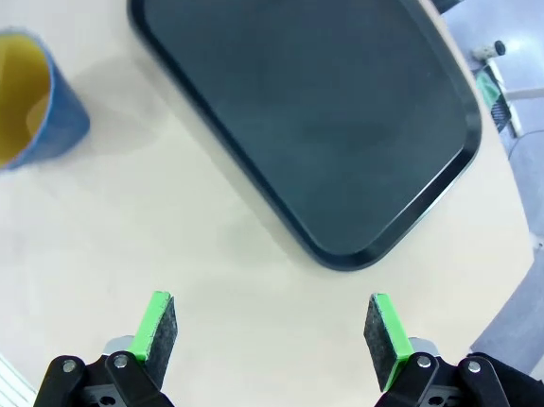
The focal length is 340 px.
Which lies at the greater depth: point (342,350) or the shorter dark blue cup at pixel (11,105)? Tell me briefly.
Point (342,350), I'd say.
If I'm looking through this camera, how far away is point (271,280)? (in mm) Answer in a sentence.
Its depth is about 309mm.
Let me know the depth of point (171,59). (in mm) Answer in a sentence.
Its depth is about 256mm.
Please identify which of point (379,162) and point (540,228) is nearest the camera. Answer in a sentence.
Point (379,162) is nearer.
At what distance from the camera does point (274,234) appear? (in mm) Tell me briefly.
Estimated at 304mm.
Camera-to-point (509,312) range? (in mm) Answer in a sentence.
I'd estimate 1842mm.
